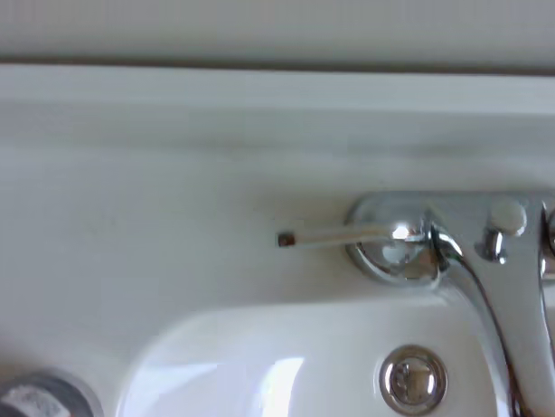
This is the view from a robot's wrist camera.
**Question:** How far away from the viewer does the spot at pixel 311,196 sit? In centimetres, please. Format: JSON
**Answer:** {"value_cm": 32.7}

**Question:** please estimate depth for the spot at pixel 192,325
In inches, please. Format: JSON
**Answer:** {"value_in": 12.6}

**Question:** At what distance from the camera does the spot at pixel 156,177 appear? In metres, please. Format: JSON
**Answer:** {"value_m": 0.327}

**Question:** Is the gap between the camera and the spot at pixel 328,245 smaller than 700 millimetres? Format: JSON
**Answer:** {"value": true}

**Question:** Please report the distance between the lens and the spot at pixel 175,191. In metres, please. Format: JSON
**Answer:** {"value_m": 0.327}

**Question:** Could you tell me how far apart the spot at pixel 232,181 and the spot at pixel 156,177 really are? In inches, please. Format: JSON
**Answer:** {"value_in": 1.8}

